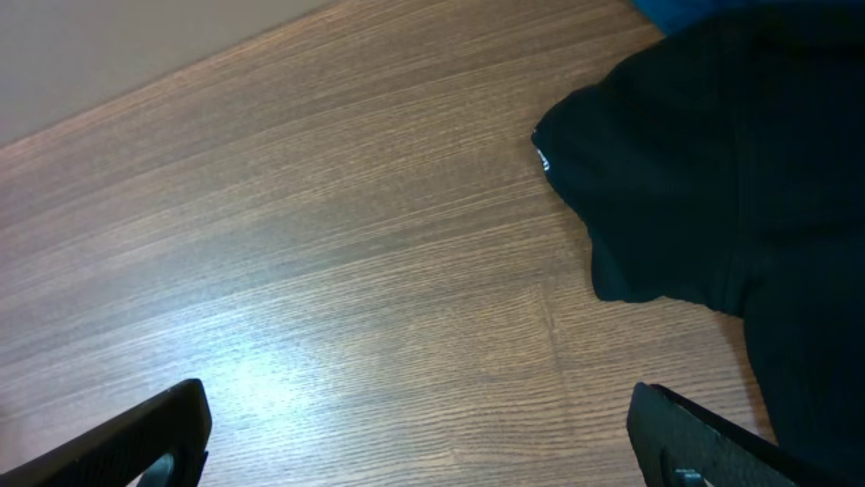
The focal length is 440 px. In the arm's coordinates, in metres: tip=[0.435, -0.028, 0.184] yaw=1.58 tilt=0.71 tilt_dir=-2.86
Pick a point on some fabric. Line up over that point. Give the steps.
Fabric: at (704, 150)
Going straight down, the gripper lands at: (498, 373)
Offset right in the image ≈ 0.127 m
Offset up in the image ≈ 0.129 m
Image right, in the arm's axes = (cos(yaw), sin(yaw)) = (cos(1.58), sin(1.58)) = (-0.009, 1.000)
Image up, in the arm's axes = (-sin(yaw), cos(yaw)) = (-1.000, -0.009)
Move = offset right × image right + offset up × image up = 0.127 × (-0.009, 1.000) + 0.129 × (-1.000, -0.009) = (-0.130, 0.126) m
Goal = tip + move = (0.435, -0.028) + (-0.130, 0.126) = (0.305, 0.098) m
Distance to move = √((-0.130)² + 0.126²) = 0.181 m
Lined up to begin with (within 0.02 m)? 0.181 ≥ 0.02, so no
